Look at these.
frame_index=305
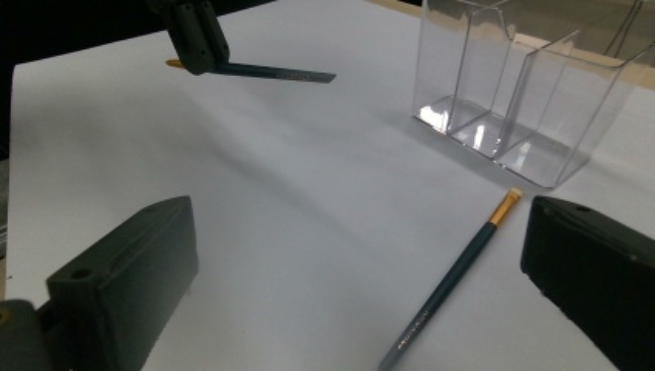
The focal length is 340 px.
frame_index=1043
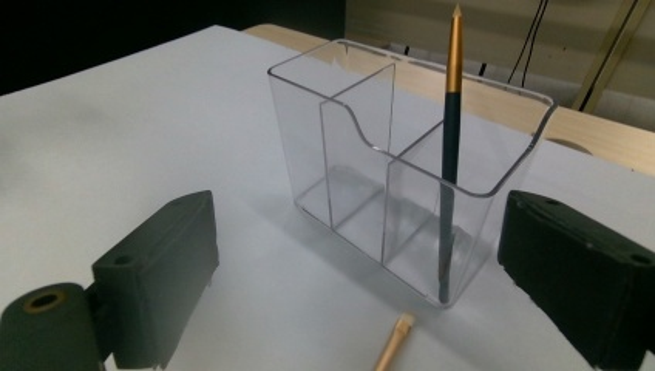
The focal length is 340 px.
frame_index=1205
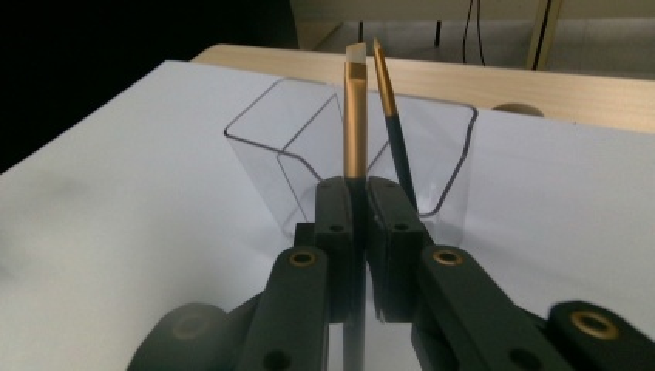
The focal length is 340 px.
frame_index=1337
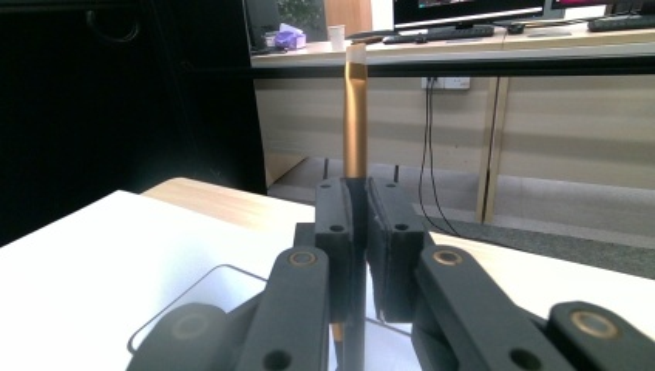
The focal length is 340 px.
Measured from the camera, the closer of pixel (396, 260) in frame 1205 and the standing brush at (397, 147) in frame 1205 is pixel (396, 260) in frame 1205.
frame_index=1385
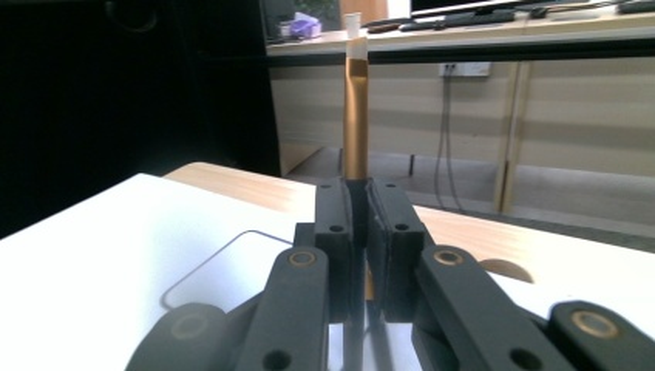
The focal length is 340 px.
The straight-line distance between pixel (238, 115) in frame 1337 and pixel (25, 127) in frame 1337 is 65.8 centimetres.
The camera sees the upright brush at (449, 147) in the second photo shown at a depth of 16.4 centimetres.
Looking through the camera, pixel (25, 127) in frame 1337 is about 101.2 centimetres away.
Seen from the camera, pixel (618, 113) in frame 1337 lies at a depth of 107.5 centimetres.
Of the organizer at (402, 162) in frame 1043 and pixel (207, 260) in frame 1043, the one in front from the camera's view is pixel (207, 260) in frame 1043.
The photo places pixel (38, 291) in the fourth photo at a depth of 34.3 centimetres.
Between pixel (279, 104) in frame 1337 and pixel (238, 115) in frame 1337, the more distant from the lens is pixel (279, 104) in frame 1337.
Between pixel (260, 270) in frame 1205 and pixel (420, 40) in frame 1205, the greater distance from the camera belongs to pixel (420, 40) in frame 1205.
